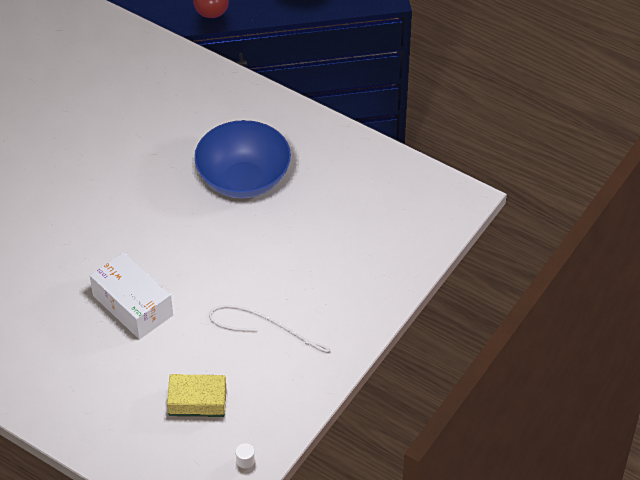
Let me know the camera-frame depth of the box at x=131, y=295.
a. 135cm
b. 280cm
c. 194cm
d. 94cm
b

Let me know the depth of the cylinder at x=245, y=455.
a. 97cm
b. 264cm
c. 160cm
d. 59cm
b

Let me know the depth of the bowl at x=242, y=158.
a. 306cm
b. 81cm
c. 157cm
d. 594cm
a

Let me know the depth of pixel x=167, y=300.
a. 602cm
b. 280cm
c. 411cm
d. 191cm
b

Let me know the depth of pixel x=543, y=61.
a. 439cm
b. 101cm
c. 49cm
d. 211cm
a

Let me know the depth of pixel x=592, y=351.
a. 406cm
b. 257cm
b

